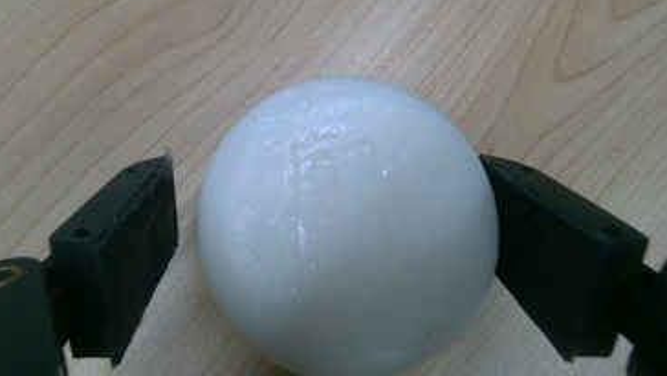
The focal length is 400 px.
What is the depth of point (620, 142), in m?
0.114
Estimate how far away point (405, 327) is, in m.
0.066
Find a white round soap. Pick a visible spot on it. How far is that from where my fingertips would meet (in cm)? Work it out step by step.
Where the fingertips would meet: pixel (316, 182), depth: about 11.4 cm
White round soap: pixel (349, 219), depth: about 6.7 cm
Ahead = object depth - fingertip depth = 6.7 - 11.4 = -4.7 cm
Right of the fingertips: about 0.2 cm
Down from the fingertips: about 0.3 cm
Distance = sqrt(ahead^2 + right^2 + down^2) = sqrt((-4.7)^2 + 0.2^2 + 0.3^2) = 4.7 cm
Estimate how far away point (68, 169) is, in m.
0.122
